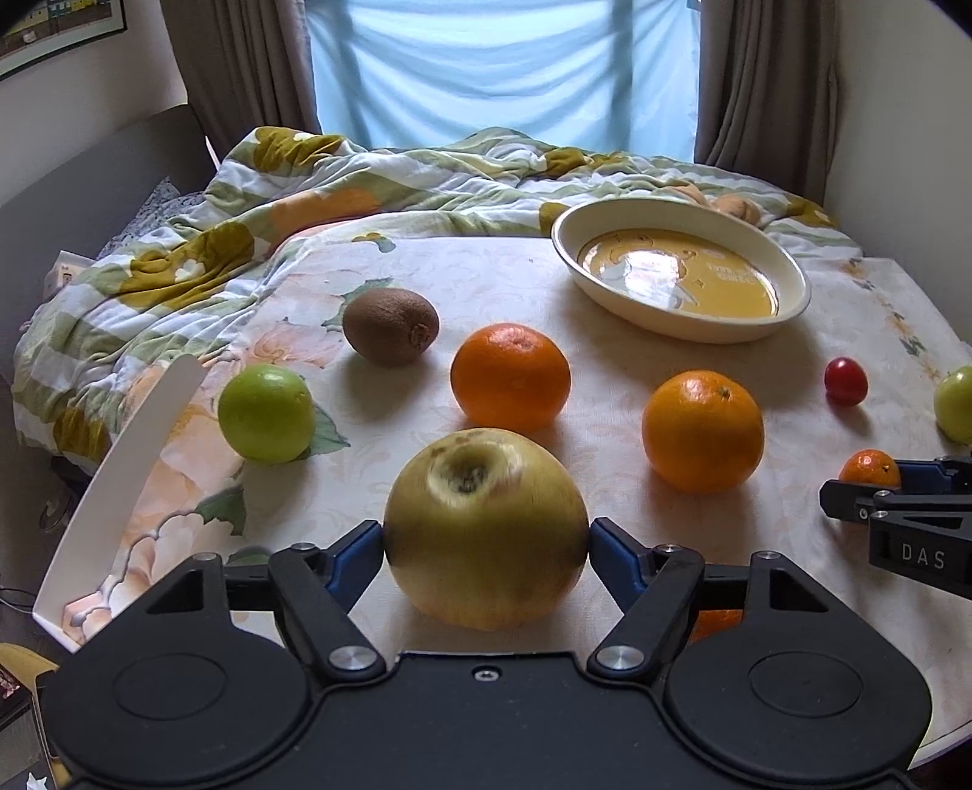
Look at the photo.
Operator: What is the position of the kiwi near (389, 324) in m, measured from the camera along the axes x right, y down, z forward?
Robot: [-0.053, -0.055, 0.242]
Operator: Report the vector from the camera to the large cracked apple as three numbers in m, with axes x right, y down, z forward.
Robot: [-0.001, 0.024, 0.122]
